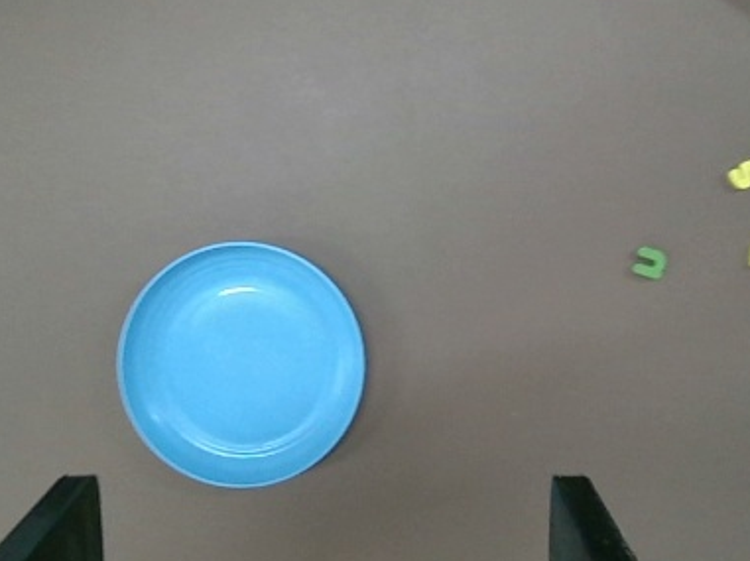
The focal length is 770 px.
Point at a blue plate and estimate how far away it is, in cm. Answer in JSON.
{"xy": [241, 357], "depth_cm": 62.7}
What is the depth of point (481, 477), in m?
0.635
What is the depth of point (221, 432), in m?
0.626
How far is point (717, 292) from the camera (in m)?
0.638
